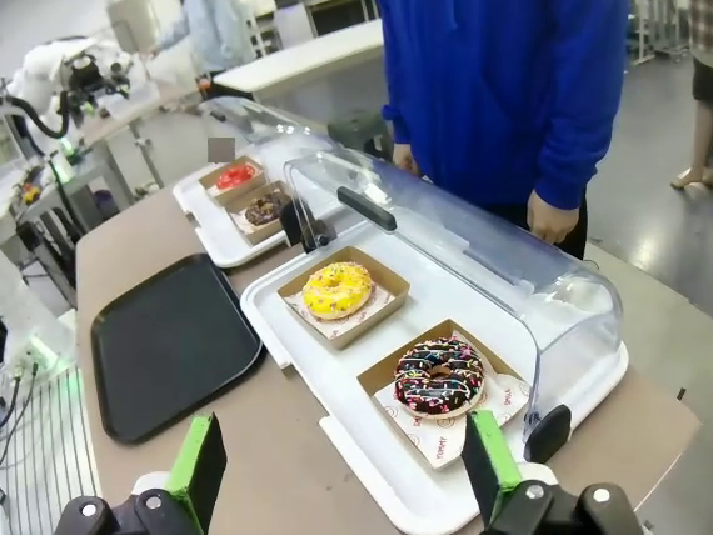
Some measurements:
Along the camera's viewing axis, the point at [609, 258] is 1.65 meters out.
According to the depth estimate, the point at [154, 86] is 2.31 meters from the camera.
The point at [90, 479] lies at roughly 0.63 meters from the camera.
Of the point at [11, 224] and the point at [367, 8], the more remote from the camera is the point at [367, 8].
